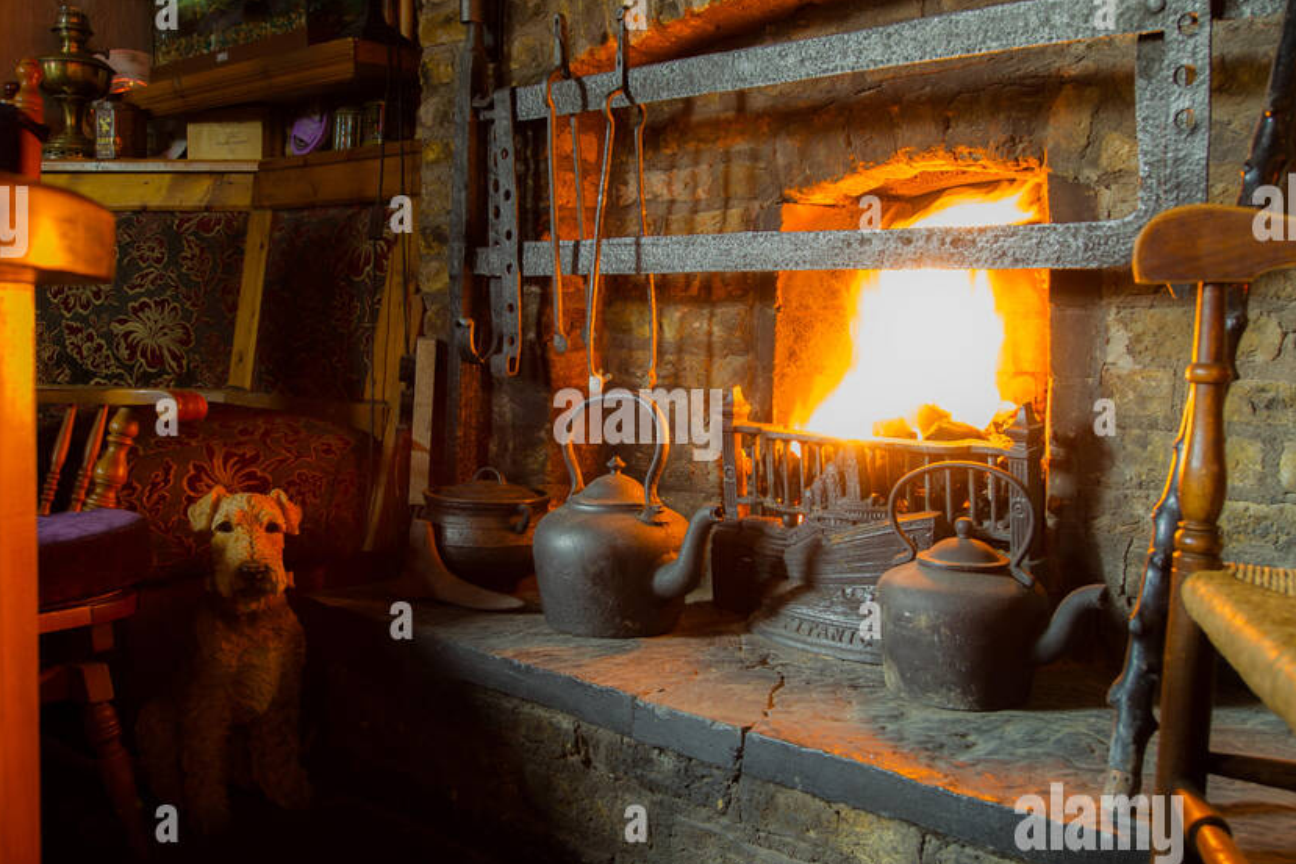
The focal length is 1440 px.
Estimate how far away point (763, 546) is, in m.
1.936
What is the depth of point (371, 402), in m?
2.551
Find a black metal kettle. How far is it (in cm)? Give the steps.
Pixel: (971, 613)
Endpoints: (957, 463), (980, 710)
Size in the image = √((980 − 957)² + (710 − 463)²) = 248 px
True size ≈ 26.6 cm
Distance from the camera = focal length × true size ÷ size in the image = 1440 × 26.6 ÷ 248 = 154.5 cm
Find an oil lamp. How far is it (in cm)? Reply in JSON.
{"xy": [71, 53], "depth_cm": 303.9}
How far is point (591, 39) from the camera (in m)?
2.128
